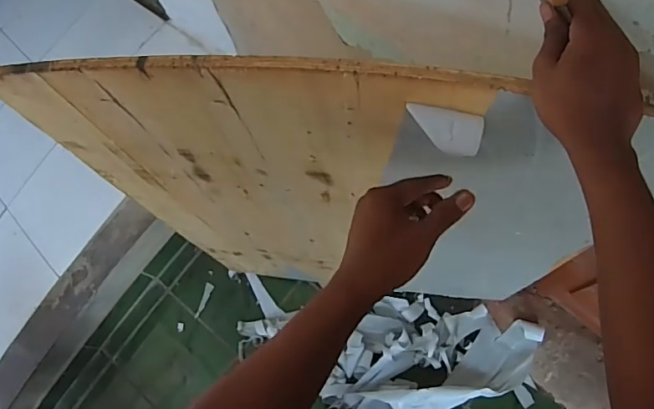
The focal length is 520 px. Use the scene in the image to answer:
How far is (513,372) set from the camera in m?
1.354

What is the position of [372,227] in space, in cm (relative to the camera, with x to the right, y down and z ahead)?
(4.1, 2.1, 46.9)

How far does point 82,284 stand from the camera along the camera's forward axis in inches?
52.81

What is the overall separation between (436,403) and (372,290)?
3.309 feet

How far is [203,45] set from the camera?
1.537 meters

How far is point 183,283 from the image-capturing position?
1585 millimetres

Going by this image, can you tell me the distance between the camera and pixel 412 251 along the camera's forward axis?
1.524 feet

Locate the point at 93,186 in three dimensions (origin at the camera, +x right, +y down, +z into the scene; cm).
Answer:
(-70.3, -6.4, 144.7)

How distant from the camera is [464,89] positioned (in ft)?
1.342

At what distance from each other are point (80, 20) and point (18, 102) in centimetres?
135.6

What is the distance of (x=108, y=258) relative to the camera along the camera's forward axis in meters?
1.365

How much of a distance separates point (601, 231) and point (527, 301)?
115.3 cm

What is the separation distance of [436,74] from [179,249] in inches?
50.61

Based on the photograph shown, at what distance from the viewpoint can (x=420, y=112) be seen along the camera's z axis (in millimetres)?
448

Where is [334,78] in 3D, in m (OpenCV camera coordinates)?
(0.006, -0.107, 0.427)

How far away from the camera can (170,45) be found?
1.586 m
